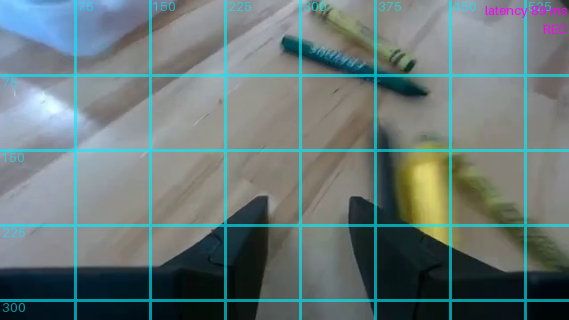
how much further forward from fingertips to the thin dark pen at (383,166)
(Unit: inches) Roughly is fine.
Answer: 1 inch
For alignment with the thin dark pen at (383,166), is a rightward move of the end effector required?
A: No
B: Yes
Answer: B: Yes
